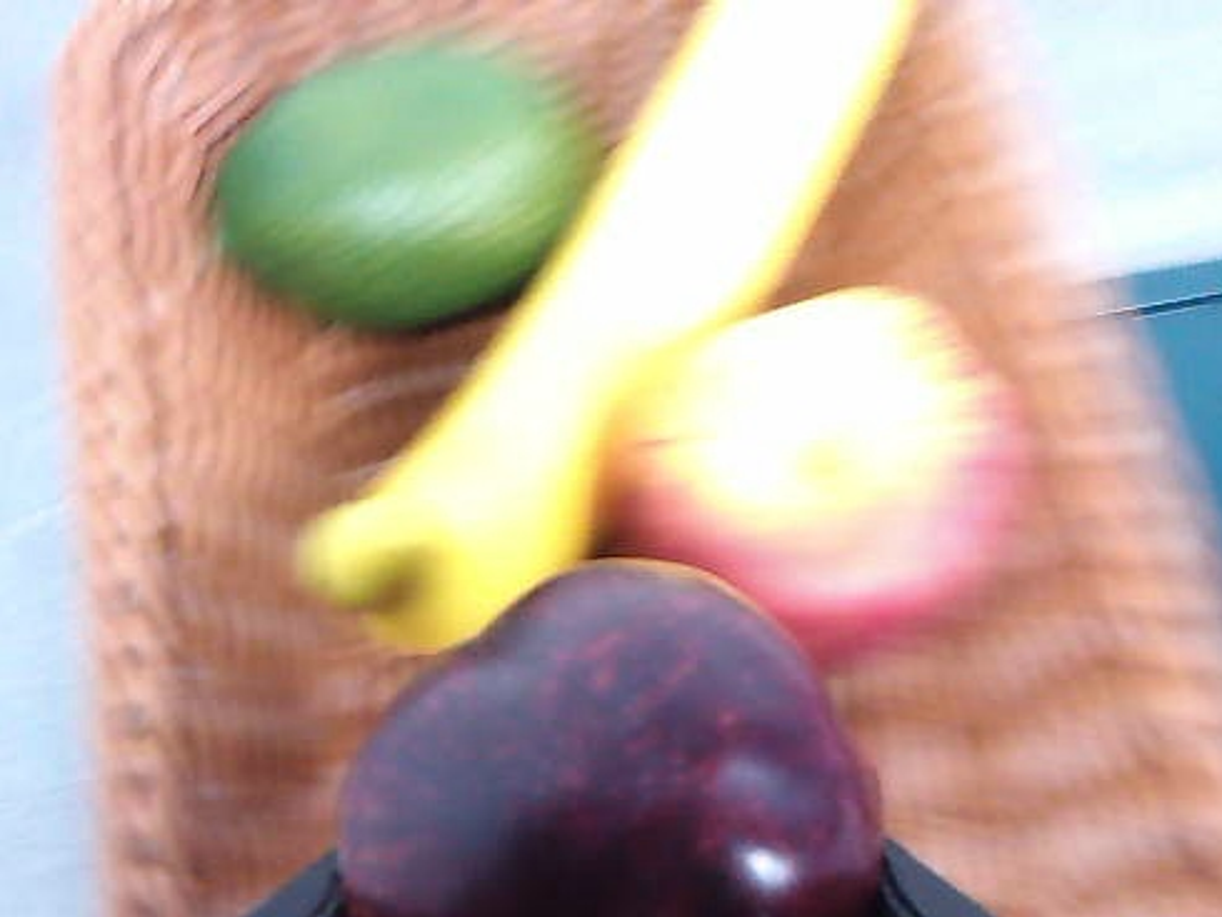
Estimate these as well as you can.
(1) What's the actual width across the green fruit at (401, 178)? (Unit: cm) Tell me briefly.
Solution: The real width of the green fruit at (401, 178) is roughly 6.3 centimeters.
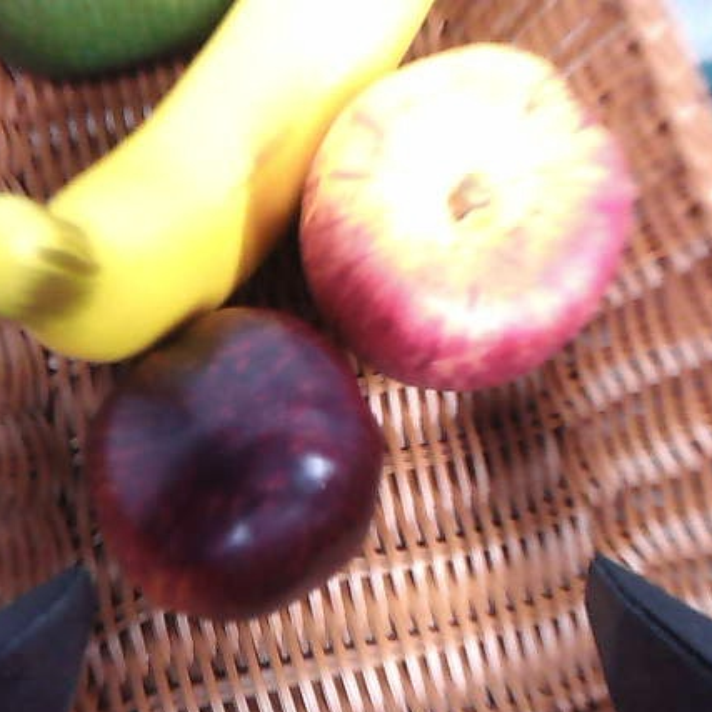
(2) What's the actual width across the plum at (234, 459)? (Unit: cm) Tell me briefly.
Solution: The real width of the plum at (234, 459) is roughly 5.6 centimeters.
